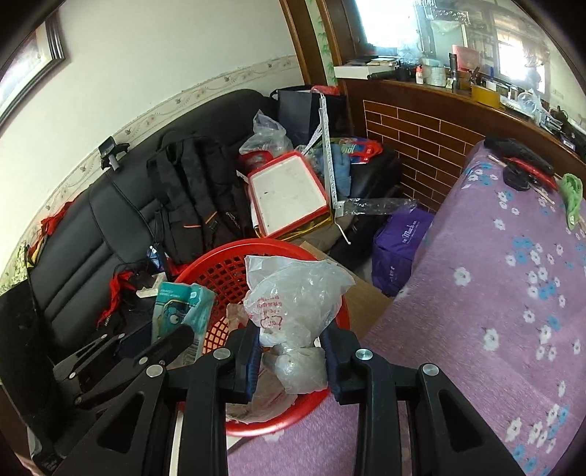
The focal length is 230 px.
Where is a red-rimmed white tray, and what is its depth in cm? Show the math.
Pixel: (290, 194)
Opposite edges: (252, 210), (317, 177)
Size in pixels = √((317 - 252)² + (210 - 177)²) = 73 px
Real size ≈ 23.7 cm
Distance from the camera = focal length · real size / size in pixels = 230 · 23.7 / 73 = 74.7 cm
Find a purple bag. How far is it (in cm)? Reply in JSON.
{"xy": [399, 238], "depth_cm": 80.7}
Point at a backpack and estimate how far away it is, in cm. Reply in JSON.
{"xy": [198, 190], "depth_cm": 64.9}
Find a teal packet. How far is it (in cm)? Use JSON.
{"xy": [175, 305], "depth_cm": 16.5}
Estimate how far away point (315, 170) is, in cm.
79.7
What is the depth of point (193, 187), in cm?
64.6
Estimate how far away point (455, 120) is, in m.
0.505
